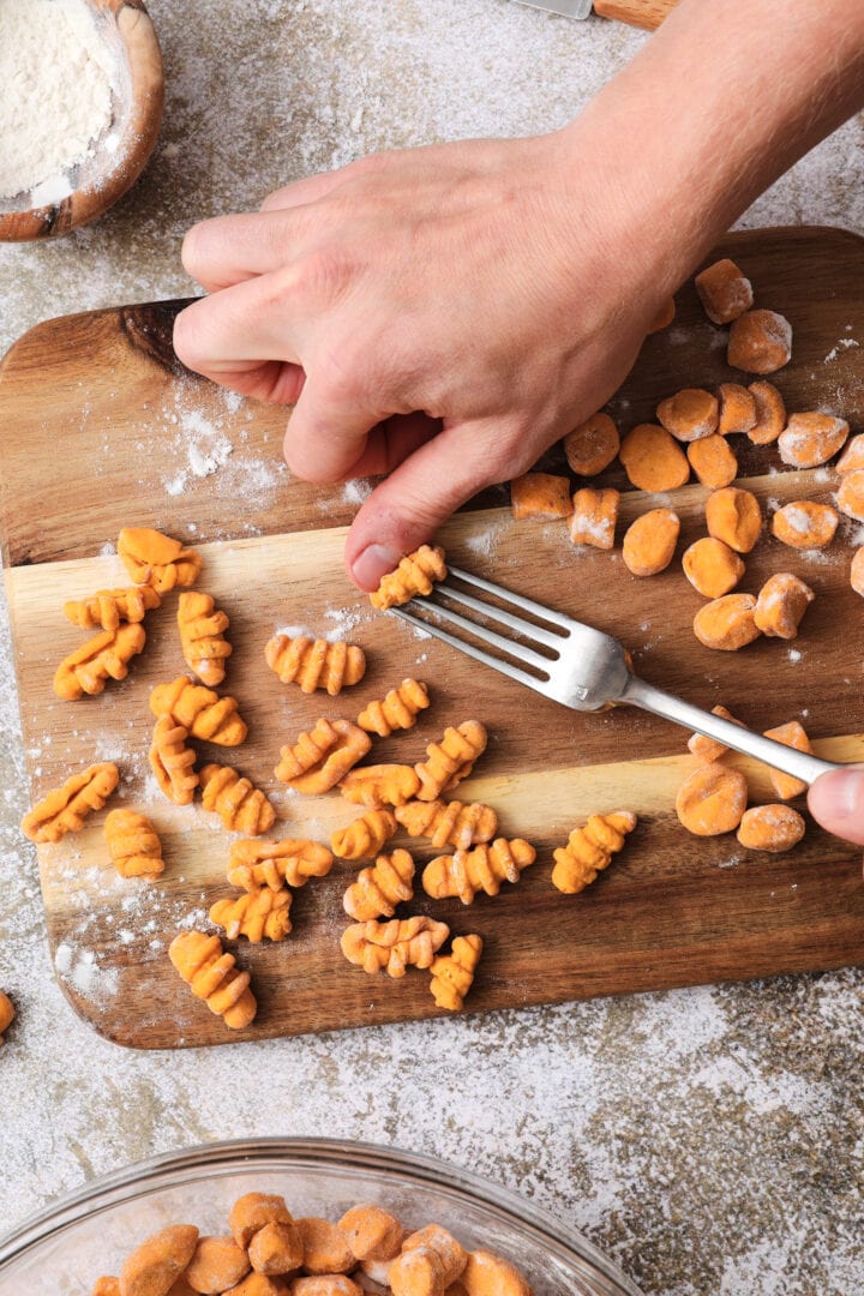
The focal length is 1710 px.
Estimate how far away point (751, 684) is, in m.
0.506
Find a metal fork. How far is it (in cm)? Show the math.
Location: (581, 667)
Opposite edges: (418, 598), (826, 773)
Size in the image = √((826 − 418)² + (773 − 598)²) = 444 px
Real size ≈ 12.8 cm
Distance = focal length × real size ÷ size in the image = 1710 × 12.8 ÷ 444 = 49.3 cm
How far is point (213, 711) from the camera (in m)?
0.496
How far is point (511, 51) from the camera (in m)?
0.557
